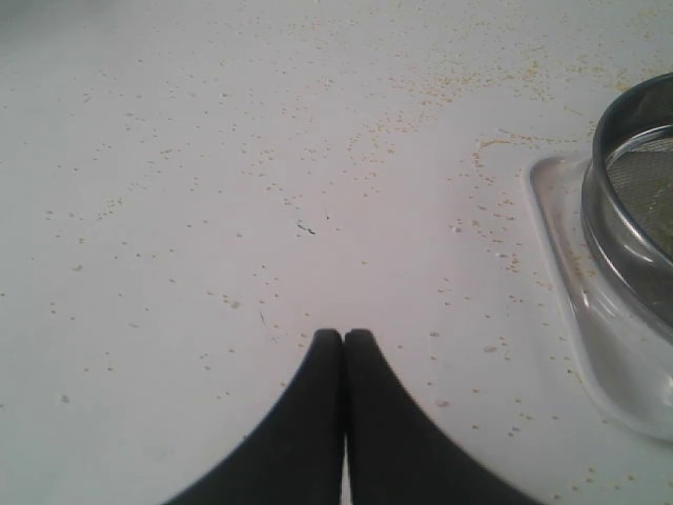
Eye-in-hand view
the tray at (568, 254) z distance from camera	29.7 centimeters
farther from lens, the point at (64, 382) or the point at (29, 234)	the point at (29, 234)
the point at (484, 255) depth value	30.3 centimeters
